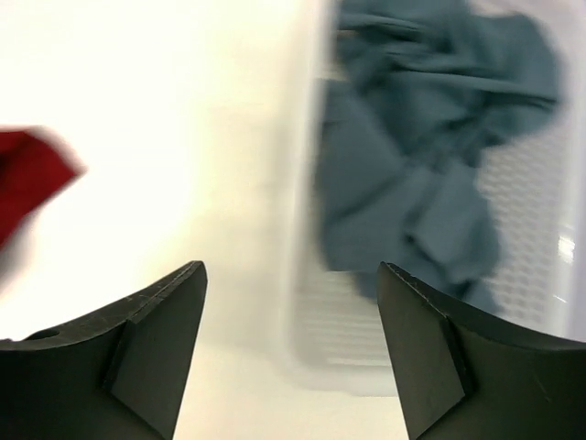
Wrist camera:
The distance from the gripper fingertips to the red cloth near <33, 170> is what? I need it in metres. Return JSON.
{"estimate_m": 0.237}
